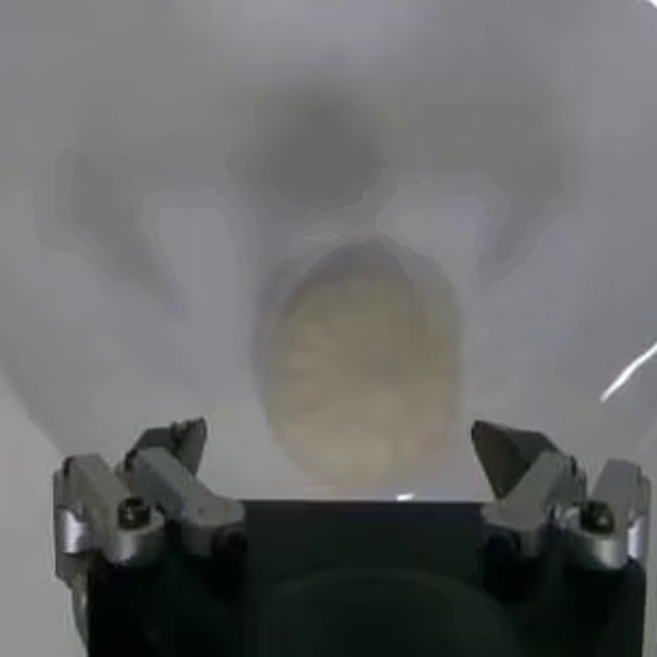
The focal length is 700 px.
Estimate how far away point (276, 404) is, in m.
0.292
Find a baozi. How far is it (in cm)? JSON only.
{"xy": [361, 363], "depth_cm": 29.4}
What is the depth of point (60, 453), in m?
0.282
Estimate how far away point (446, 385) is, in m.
0.300
